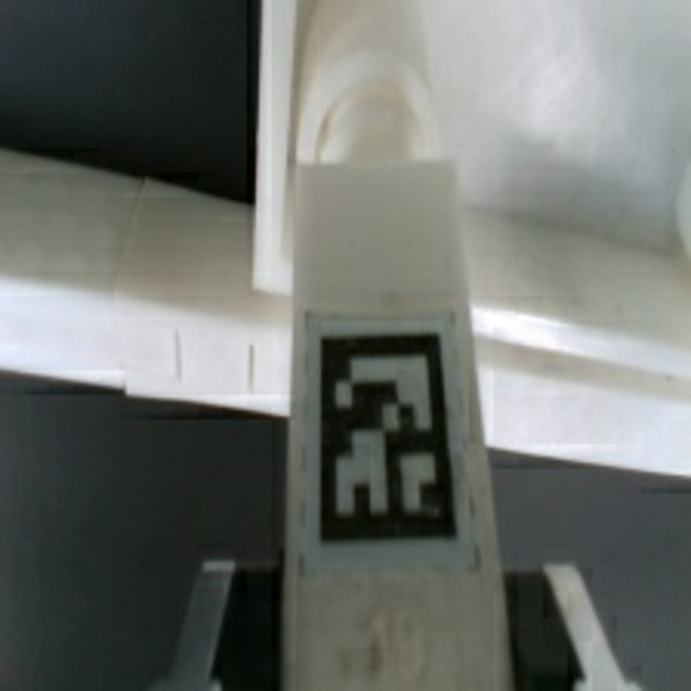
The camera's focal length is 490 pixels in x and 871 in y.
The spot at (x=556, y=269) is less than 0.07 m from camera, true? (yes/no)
no
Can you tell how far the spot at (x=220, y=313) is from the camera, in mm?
133 mm
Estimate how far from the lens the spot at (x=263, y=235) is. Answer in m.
0.128 m
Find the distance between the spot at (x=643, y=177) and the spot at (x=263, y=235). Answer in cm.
11.3 cm
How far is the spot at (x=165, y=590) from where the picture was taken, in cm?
24.8 cm
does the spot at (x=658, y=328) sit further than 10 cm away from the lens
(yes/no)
yes
